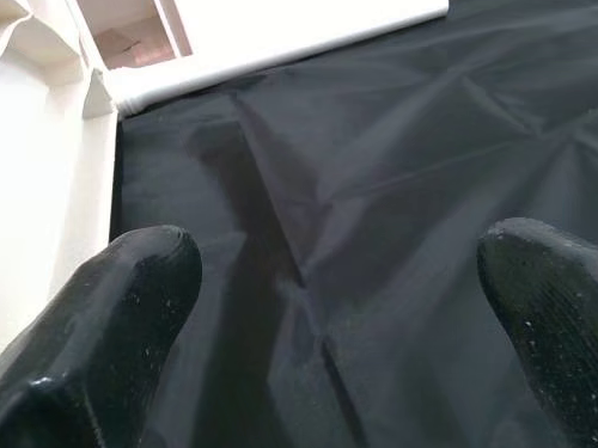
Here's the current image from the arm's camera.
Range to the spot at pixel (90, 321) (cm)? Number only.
6.3
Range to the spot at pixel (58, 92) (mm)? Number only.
375
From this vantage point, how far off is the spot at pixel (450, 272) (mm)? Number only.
262
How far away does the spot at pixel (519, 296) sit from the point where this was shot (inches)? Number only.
3.4
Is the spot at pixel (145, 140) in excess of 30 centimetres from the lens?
Yes.
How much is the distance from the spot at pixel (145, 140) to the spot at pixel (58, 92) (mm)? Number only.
107
